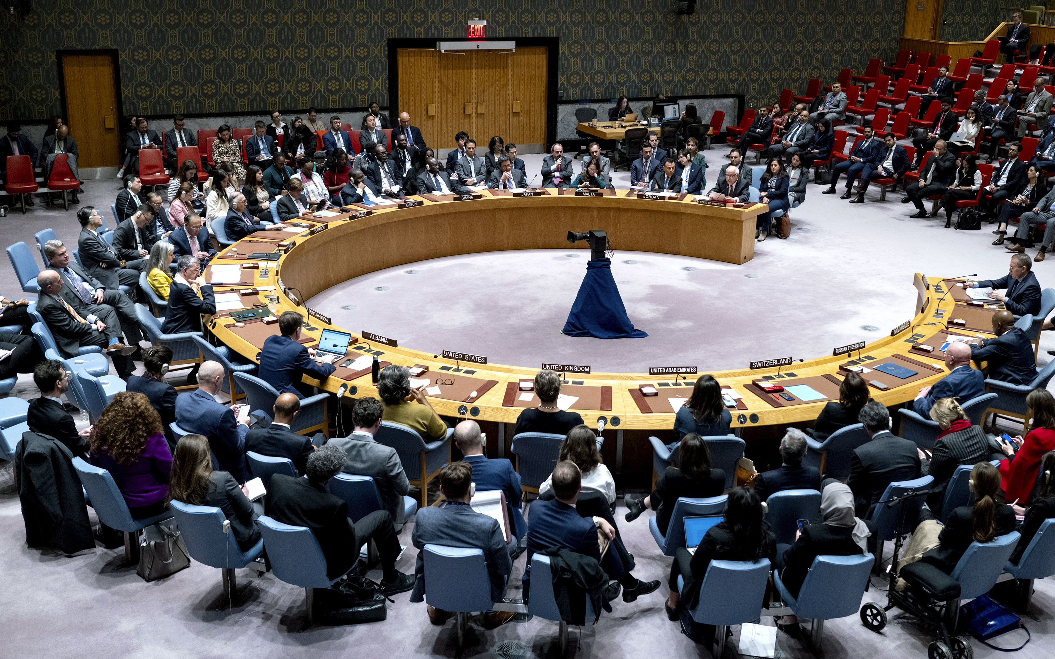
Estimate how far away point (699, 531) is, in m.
4.75
